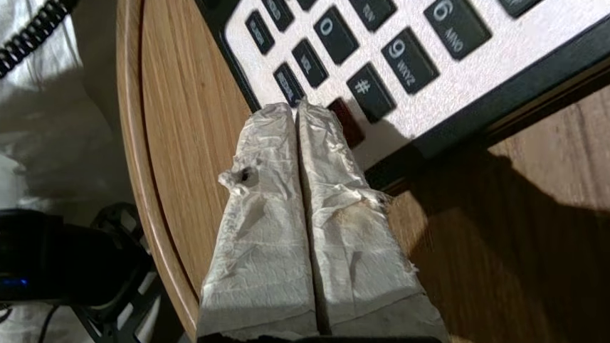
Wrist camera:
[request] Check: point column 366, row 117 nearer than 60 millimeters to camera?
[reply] No
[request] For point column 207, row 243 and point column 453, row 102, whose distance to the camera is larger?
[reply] point column 207, row 243
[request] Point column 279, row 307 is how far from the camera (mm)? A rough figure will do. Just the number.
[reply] 73
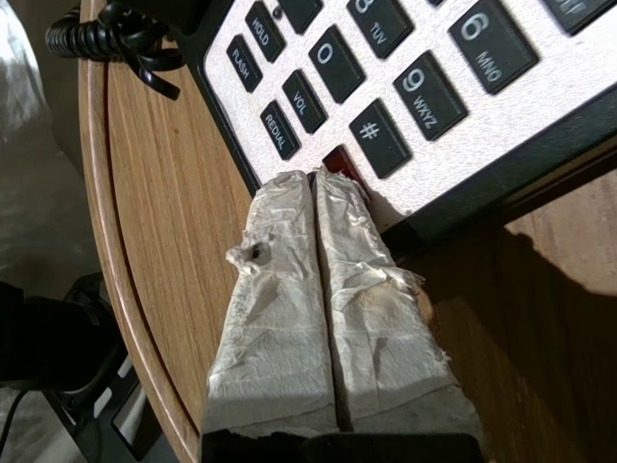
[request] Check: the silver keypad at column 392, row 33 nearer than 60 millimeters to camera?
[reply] No
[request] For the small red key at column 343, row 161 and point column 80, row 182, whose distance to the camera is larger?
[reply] point column 80, row 182
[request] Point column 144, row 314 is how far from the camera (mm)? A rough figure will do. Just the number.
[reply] 262
